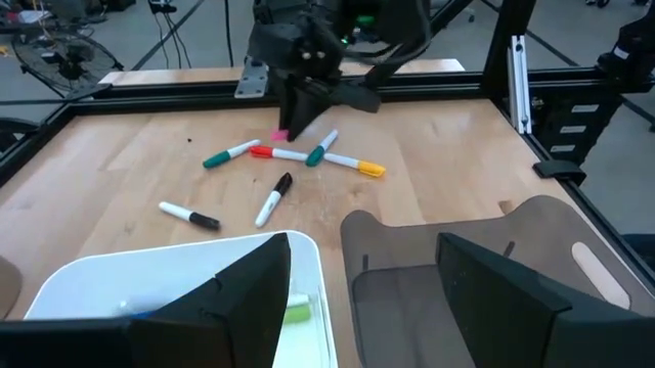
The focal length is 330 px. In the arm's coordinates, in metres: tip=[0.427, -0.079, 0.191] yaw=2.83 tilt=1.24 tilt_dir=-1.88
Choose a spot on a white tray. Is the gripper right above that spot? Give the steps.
White tray: at (119, 284)
Spot straight below the gripper: below the picture
Error right in the picture ≈ -0.181 m
Error up in the picture ≈ 0.082 m
Picture right, in the arm's axes = (cos(yaw), sin(yaw)) = (cos(2.83), sin(2.83)) = (-0.952, 0.307)
Picture up, in the arm's axes = (-sin(yaw), cos(yaw)) = (-0.307, -0.952)
Move = error right * picture right + error up * picture up = -0.181 * (-0.952, 0.307) + 0.082 * (-0.307, -0.952) = (0.147, -0.134) m
Target = tip + move = (0.427, -0.079) + (0.147, -0.134) = (0.574, -0.213) m
Length of the move = sqrt(0.147^2 + (-0.134)^2) = 0.199 m
Lined up (within 0.02 m)? 0.199 >= 0.02, so no
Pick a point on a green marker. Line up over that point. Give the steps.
Green marker: at (317, 153)
Spot straight below the gripper: below the picture
Error right in the picture ≈ -0.029 m
Error up in the picture ≈ 0.308 m
Picture right, in the arm's axes = (cos(yaw), sin(yaw)) = (cos(2.83), sin(2.83)) = (-0.952, 0.307)
Picture up, in the arm's axes = (-sin(yaw), cos(yaw)) = (-0.307, -0.952)
Move = error right * picture right + error up * picture up = -0.029 * (-0.952, 0.307) + 0.308 * (-0.307, -0.952) = (-0.067, -0.302) m
Target = tip + move = (0.427, -0.079) + (-0.067, -0.302) = (0.360, -0.381) m
Length of the move = sqrt((-0.067)^2 + (-0.302)^2) = 0.309 m
Already lined up (within 0.02 m)? 0.309 >= 0.02, so no
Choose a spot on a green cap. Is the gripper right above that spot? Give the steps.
Green cap: at (221, 157)
Spot straight below the gripper: below the picture
Error right in the picture ≈ -0.161 m
Error up in the picture ≈ 0.303 m
Picture right, in the arm's axes = (cos(yaw), sin(yaw)) = (cos(2.83), sin(2.83)) = (-0.952, 0.307)
Picture up, in the arm's axes = (-sin(yaw), cos(yaw)) = (-0.307, -0.952)
Move = error right * picture right + error up * picture up = -0.161 * (-0.952, 0.307) + 0.303 * (-0.307, -0.952) = (0.060, -0.338) m
Target = tip + move = (0.427, -0.079) + (0.060, -0.338) = (0.487, -0.417) m
Length of the move = sqrt(0.060^2 + (-0.338)^2) = 0.343 m
Lined up (within 0.02 m)? 0.343 >= 0.02, so no
